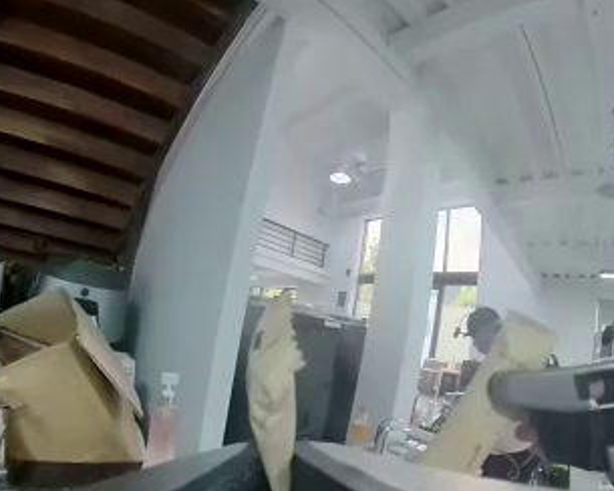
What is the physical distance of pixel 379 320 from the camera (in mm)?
1559

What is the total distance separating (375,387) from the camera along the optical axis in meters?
1.440

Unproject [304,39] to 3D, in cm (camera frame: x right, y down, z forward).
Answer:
(0.4, -106.9, 145.9)

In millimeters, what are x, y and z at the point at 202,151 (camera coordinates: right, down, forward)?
(-618, -578, 1761)

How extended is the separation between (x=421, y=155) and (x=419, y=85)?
531 mm

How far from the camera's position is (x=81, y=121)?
1592 mm

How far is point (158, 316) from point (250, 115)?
119.7 cm

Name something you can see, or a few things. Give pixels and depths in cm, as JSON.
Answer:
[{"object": "flat tan paper packet", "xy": [276, 435], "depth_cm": 8.5}]

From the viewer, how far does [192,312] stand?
121.6 cm

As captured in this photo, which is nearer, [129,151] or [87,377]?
[87,377]

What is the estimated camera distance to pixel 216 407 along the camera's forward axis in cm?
94.8

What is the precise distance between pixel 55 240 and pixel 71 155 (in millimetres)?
809

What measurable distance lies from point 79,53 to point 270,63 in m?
1.050

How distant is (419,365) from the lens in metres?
1.484

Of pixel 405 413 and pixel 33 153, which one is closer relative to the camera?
pixel 405 413

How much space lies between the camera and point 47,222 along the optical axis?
6.416 ft

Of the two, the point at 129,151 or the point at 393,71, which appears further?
the point at 129,151

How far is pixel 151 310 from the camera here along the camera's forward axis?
67.72 inches
